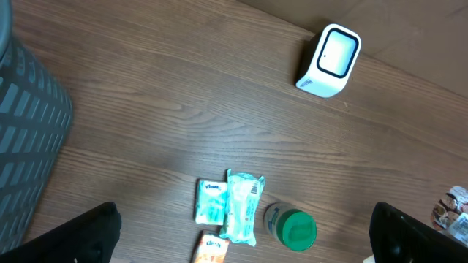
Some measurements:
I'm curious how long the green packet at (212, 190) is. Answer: 7.4 cm
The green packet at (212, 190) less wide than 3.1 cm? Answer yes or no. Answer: No
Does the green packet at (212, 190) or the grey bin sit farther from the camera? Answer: The green packet
